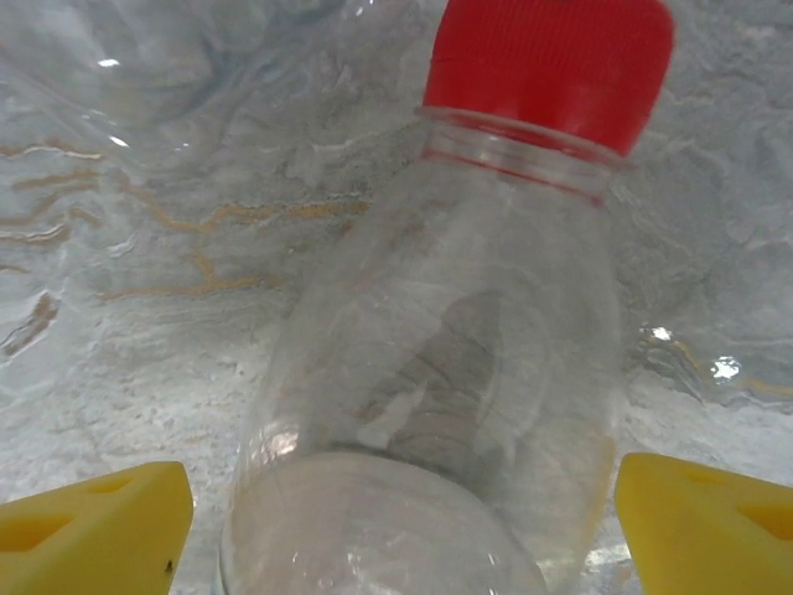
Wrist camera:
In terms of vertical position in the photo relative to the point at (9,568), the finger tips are further up.
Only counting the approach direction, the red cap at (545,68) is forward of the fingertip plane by 1.5 cm.
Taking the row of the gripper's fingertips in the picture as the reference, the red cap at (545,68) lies above it.
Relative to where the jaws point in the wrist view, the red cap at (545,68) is 7.2 cm up.
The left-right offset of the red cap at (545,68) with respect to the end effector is 2.2 cm to the right.
